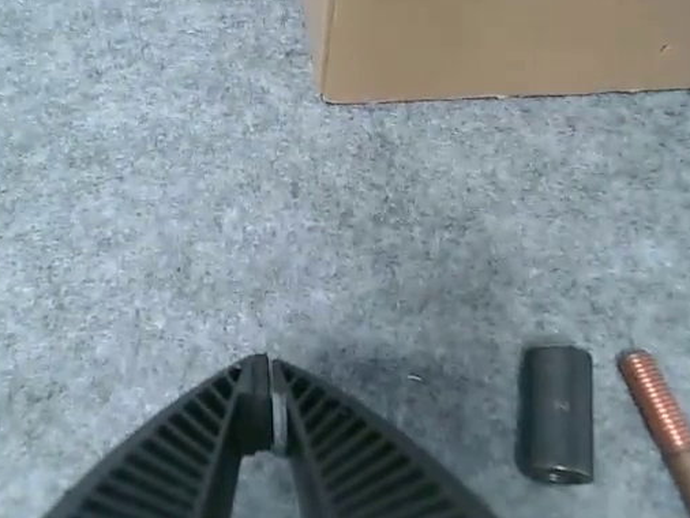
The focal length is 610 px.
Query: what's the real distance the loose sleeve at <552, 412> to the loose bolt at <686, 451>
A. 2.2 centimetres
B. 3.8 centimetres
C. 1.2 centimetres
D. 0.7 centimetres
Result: B
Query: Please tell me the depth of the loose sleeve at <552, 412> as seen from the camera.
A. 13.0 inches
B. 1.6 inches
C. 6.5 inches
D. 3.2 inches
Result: C
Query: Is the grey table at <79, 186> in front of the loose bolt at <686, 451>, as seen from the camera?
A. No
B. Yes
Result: A
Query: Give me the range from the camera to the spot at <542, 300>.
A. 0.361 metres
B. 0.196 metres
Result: B
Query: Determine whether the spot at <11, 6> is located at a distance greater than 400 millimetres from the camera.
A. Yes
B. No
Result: B
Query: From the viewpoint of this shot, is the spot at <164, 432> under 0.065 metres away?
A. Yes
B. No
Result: B
